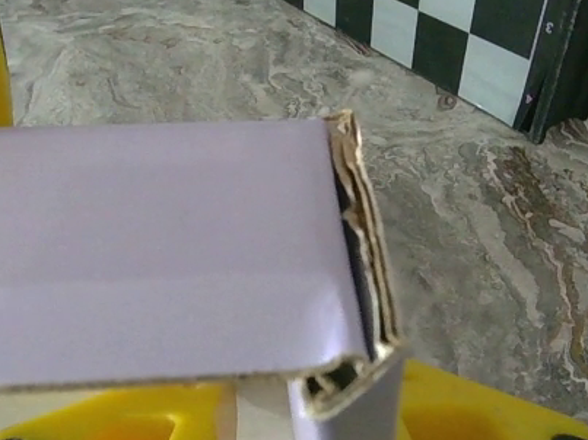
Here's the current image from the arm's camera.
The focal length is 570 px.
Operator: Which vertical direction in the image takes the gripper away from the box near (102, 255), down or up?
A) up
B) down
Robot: B
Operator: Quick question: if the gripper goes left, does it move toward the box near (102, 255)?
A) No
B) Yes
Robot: B
